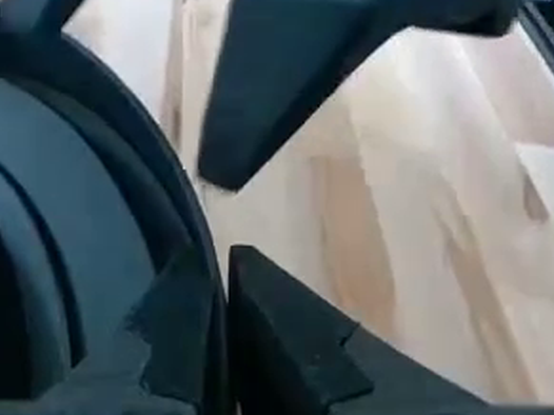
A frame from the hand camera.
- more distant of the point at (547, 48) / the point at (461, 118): The point at (547, 48)
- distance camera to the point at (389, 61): 38.0 centimeters
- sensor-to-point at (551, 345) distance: 27.6 centimeters
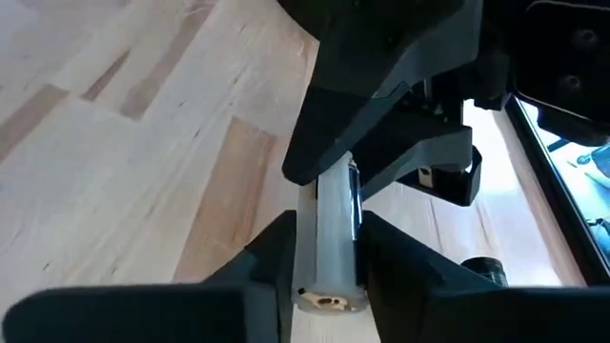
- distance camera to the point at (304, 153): 9.5 centimeters
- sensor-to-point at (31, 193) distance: 11.7 centimeters
